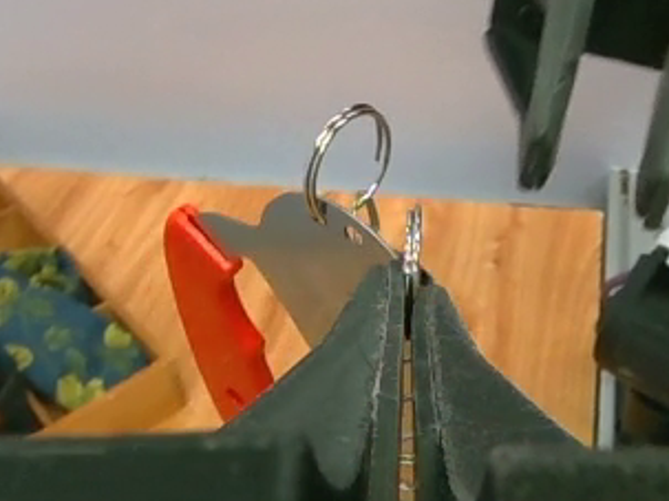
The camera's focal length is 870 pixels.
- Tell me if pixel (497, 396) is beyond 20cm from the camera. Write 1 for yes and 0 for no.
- 0
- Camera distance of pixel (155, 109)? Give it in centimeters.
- 88.5cm
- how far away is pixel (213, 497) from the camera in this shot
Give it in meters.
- 0.035m
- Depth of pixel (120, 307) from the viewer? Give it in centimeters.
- 66.0cm
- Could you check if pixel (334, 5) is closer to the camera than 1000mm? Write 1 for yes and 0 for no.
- 1
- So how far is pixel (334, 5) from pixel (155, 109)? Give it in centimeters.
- 23.2cm
